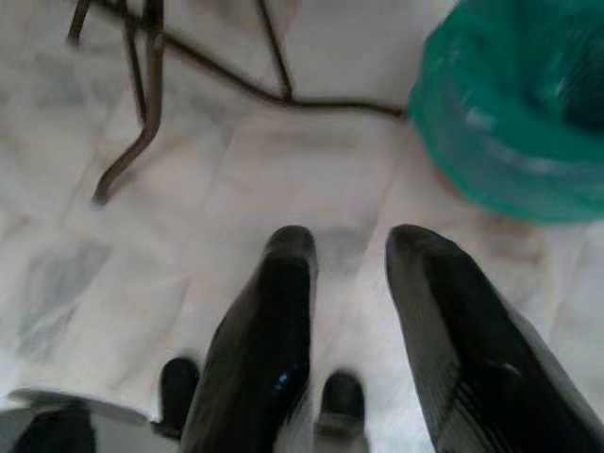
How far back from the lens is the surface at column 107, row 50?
About 88.2cm
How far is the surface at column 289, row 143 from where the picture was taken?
About 76.2cm
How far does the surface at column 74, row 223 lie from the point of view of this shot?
About 79.3cm
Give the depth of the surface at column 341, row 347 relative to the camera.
About 65.3cm
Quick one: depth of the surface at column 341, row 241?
About 70.1cm
